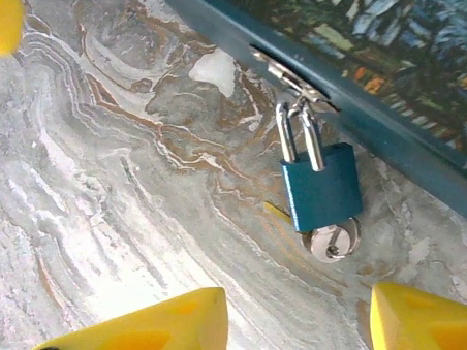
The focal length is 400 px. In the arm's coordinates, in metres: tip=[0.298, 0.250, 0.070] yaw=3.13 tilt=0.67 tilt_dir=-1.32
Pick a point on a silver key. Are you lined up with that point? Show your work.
Silver key: at (333, 240)
Going straight down, the gripper lands at: (328, 279)
Gap right in the image: about 0.002 m
Gap up in the image: about 0.014 m
Image right, in the arm's axes = (cos(yaw), sin(yaw)) = (cos(3.13), sin(3.13)) = (-1.000, 0.012)
Image up, in the arm's axes = (-sin(yaw), cos(yaw)) = (-0.012, -1.000)
Move = gap right * image right + gap up * image up = 0.002 * (-1.000, 0.012) + 0.014 * (-0.012, -1.000) = (-0.002, -0.014) m
New position = tip + move = (0.298, 0.250) + (-0.002, -0.014) = (0.296, 0.236) m
Length of the move = sqrt((-0.002)^2 + (-0.014)^2) = 0.014 m
Lined up (within 0.02 m)? 0.014 < 0.02, so yes
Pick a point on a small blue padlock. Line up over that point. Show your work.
Small blue padlock: at (322, 183)
Going straight down, the gripper lands at: (328, 279)
Gap right in the image: about 0.002 m
Gap up in the image: about 0.033 m
Image right, in the arm's axes = (cos(yaw), sin(yaw)) = (cos(3.13), sin(3.13)) = (-1.000, 0.012)
Image up, in the arm's axes = (-sin(yaw), cos(yaw)) = (-0.012, -1.000)
Move = gap right * image right + gap up * image up = 0.002 * (-1.000, 0.012) + 0.033 * (-0.012, -1.000) = (-0.002, -0.033) m
New position = tip + move = (0.298, 0.250) + (-0.002, -0.033) = (0.296, 0.217) m
Length of the move = sqrt((-0.002)^2 + (-0.033)^2) = 0.033 m
Lined up to begin with (within 0.02 m)? 0.033 >= 0.02, so no
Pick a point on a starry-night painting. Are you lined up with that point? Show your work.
Starry-night painting: at (459, 28)
Going straight down, the gripper lands at: (328, 279)
Gap right in the image: about 0.035 m
Gap up in the image: about 0.053 m
Image right, in the arm's axes = (cos(yaw), sin(yaw)) = (cos(3.13), sin(3.13)) = (-1.000, 0.012)
Image up, in the arm's axes = (-sin(yaw), cos(yaw)) = (-0.012, -1.000)
Move = gap right * image right + gap up * image up = 0.035 * (-1.000, 0.012) + 0.053 * (-0.012, -1.000) = (-0.036, -0.053) m
New position = tip + move = (0.298, 0.250) + (-0.036, -0.053) = (0.262, 0.197) m
Length of the move = sqrt((-0.036)^2 + (-0.053)^2) = 0.064 m
Lined up (within 0.02 m)? 0.064 >= 0.02, so no
